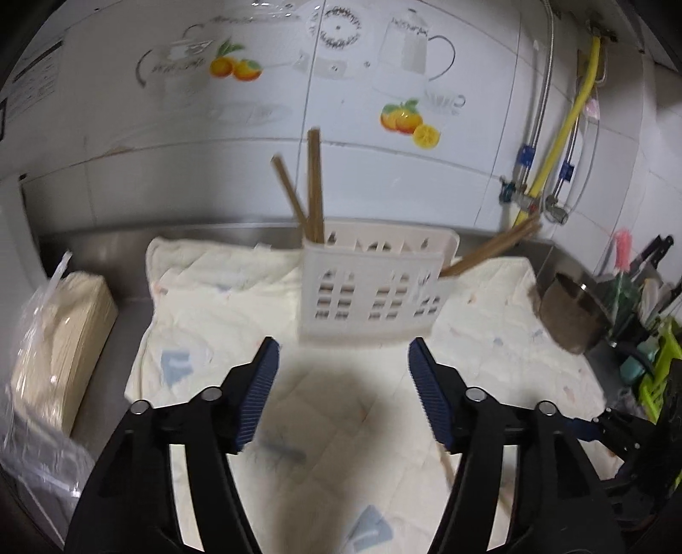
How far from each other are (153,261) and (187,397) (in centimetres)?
18.2

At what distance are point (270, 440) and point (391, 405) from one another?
0.446 ft

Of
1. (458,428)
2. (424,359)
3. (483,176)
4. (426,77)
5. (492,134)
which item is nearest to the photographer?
(458,428)

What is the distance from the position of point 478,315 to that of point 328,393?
30.1 cm

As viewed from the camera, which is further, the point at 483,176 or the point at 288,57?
the point at 483,176

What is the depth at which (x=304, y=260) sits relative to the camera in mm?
254

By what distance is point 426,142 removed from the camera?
0.336m

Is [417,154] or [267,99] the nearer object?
[267,99]

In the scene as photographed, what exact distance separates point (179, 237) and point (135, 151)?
0.141 meters

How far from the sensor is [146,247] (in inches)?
11.37

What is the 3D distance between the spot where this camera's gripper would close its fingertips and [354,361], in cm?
19.5

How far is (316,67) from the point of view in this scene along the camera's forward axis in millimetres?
244

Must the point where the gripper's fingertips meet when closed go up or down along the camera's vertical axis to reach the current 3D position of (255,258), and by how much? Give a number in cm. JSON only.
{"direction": "up", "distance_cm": 5.6}

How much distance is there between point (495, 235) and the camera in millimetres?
459

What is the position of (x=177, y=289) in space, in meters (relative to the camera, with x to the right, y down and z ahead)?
(-0.229, 0.019, 0.310)

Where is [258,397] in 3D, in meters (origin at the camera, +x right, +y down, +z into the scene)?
(-0.030, 0.043, 0.082)

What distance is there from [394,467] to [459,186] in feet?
1.354

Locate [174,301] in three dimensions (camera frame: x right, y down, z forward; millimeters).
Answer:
(-230, 35, 304)

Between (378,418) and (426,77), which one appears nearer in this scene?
(378,418)

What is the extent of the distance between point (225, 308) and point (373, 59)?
382 millimetres

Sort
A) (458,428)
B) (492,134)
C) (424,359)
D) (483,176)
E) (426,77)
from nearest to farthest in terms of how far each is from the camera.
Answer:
(458,428), (424,359), (426,77), (492,134), (483,176)

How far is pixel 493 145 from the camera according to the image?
35.6cm

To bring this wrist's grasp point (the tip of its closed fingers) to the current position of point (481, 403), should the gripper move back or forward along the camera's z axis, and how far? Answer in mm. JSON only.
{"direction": "back", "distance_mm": 63}

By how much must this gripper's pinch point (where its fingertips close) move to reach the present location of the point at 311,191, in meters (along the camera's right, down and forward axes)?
(-0.025, -0.102, 0.070)

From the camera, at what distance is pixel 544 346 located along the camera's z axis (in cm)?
36.7

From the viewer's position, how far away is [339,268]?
0.257 m

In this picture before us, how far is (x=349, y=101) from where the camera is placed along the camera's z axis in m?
0.281
